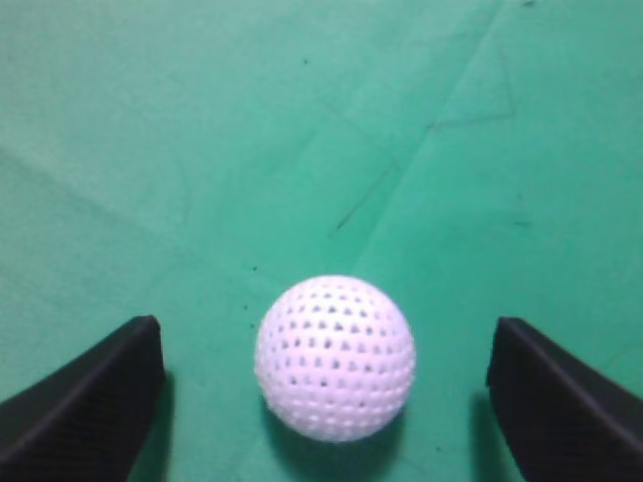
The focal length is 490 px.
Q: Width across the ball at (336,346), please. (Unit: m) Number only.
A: 0.038
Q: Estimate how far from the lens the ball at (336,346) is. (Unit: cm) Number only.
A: 10.9
